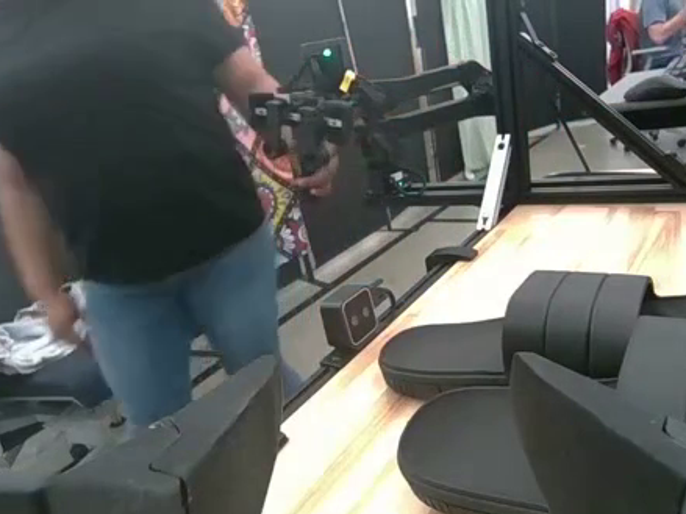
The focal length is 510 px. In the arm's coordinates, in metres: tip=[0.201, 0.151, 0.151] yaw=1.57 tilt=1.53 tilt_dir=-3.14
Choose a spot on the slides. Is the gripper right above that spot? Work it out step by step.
Slides: pixel (552, 336)
Where the gripper would land: below the image
Gap right in the image ≈ 0.094 m
Gap up in the image ≈ 0.168 m
Image right, in the arm's axes = (cos(yaw), sin(yaw)) = (cos(1.57), sin(1.57)) = (0.001, 1.000)
Image up, in the arm's axes = (-sin(yaw), cos(yaw)) = (-1.000, 0.001)
Move = gap right × image right + gap up × image up = 0.094 × (0.001, 1.000) + 0.168 × (-1.000, 0.001) = (-0.168, 0.094) m
Goal = tip + move = (0.201, 0.151) + (-0.168, 0.094) = (0.033, 0.245) m
Distance to move = √((-0.168)² + 0.094²) = 0.193 m
Lined up (within 0.02 m)? 0.193 ≥ 0.02, so no
